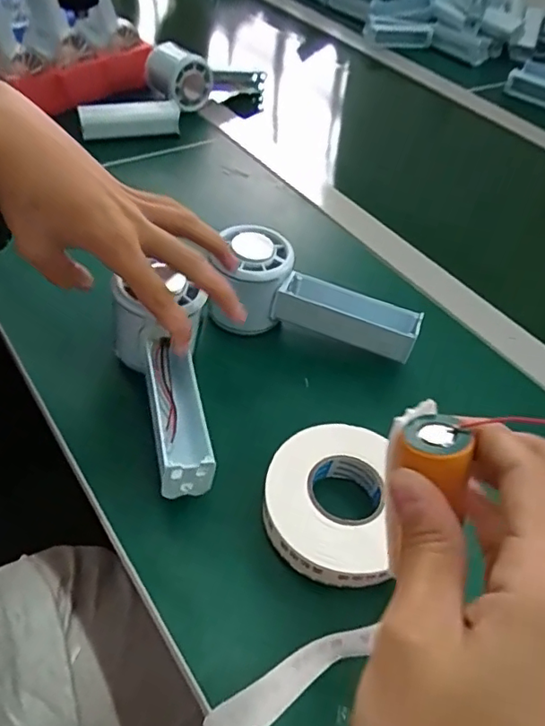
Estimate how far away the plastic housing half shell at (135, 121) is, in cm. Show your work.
Edges: (80, 123), (180, 116)
Actual span ≈ 10.7 cm
Span in pixels = √((180 - 80)² + (123 - 116)²) = 100 px
Focal length ≈ 560 px
Distance = focal length · actual span / span in pixels = 560 · 10.7 / 100 = 59.9 cm
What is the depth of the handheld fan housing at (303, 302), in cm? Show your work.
Edges: (227, 279), (423, 314)
Actual span ≈ 14.0 cm
Span in pixels = √((423 - 227)² + (314 - 279)²) = 199 px
Distance = focal length · actual span / span in pixels = 560 · 14.0 / 199 = 39.4 cm
